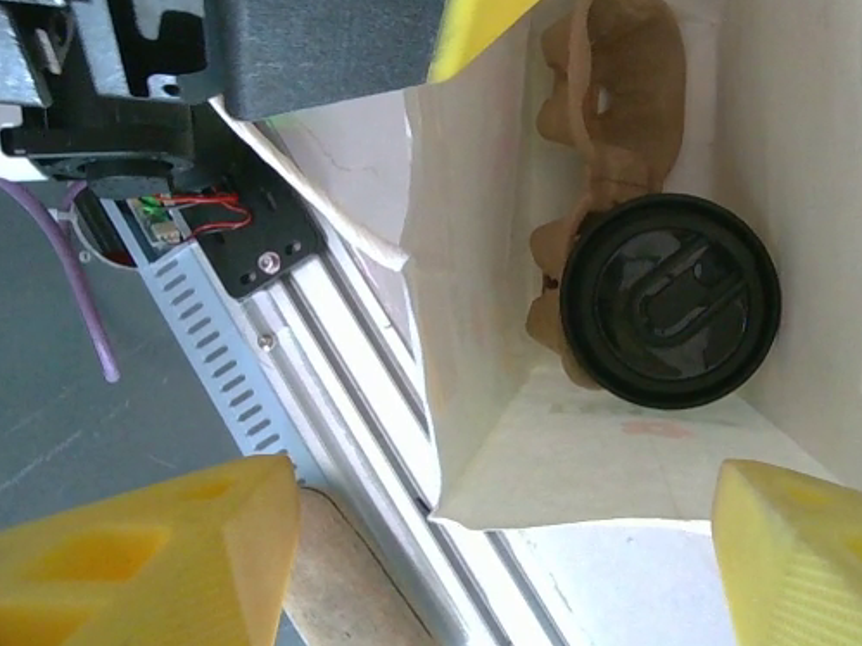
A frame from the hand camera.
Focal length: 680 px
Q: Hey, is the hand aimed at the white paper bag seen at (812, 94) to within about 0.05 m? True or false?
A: false
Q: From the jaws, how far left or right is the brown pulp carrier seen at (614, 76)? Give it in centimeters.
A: 6.3 cm to the right
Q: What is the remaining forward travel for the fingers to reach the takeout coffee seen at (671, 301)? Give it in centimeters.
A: 16.2 cm
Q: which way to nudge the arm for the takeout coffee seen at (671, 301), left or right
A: right
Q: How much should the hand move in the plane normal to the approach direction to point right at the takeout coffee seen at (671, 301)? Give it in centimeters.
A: 6.5 cm to the right and 6.7 cm down
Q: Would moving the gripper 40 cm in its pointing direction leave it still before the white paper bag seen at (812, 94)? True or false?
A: false
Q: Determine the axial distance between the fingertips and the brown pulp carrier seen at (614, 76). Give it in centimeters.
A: 32.7 cm
